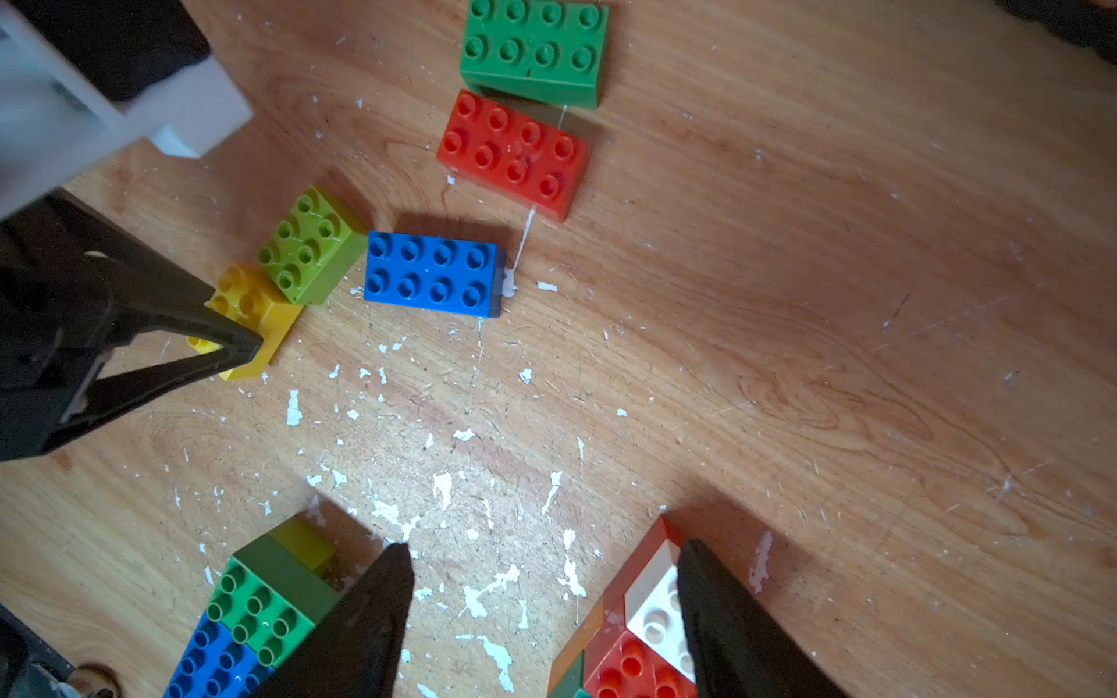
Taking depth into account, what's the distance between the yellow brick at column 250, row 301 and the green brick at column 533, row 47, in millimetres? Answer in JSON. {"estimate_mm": 182}
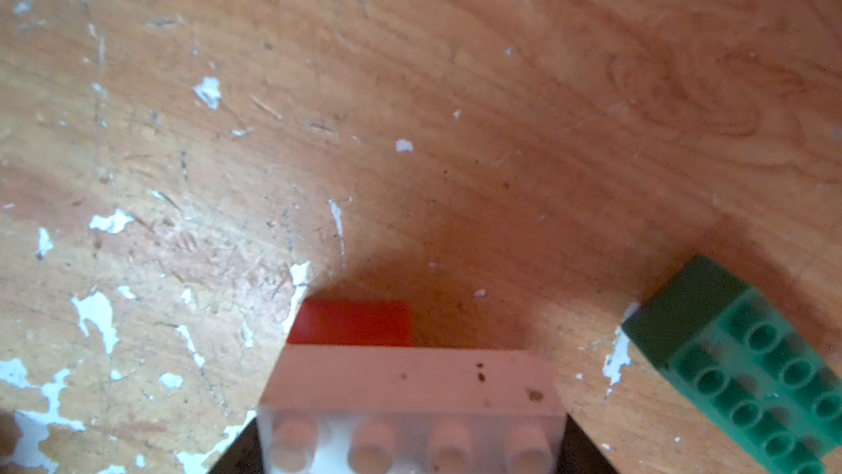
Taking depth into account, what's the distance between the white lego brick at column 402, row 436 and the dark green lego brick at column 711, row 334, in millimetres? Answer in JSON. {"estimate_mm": 86}
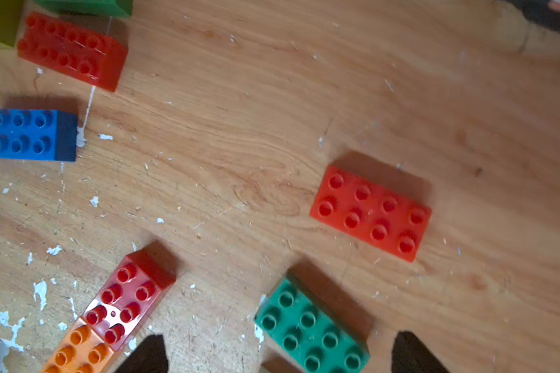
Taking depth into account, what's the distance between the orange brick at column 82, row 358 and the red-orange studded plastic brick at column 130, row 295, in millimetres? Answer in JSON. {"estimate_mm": 50}
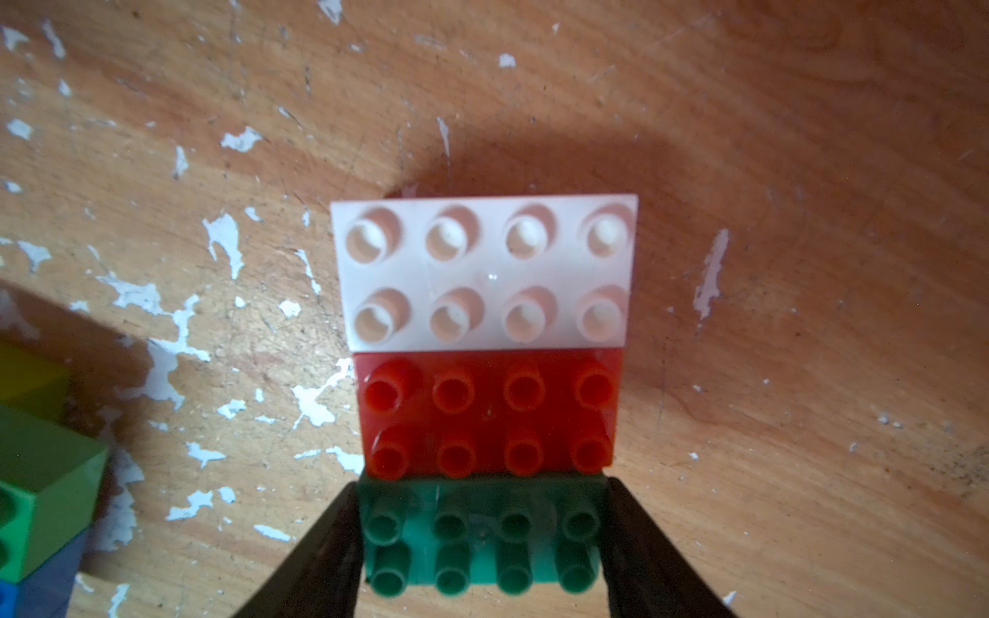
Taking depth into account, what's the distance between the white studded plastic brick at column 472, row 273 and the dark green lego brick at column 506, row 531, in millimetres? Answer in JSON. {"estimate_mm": 60}
